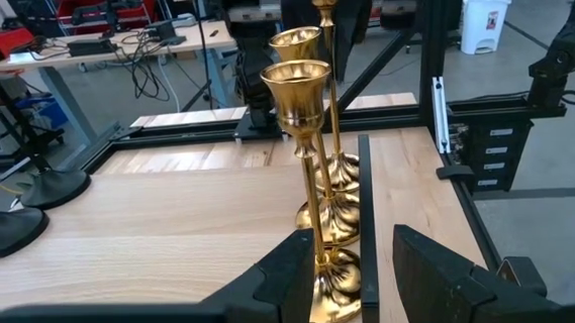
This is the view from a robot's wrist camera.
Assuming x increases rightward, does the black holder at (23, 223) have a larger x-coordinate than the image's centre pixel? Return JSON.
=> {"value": "no"}
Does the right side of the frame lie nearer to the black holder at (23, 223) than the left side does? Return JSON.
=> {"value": "no"}
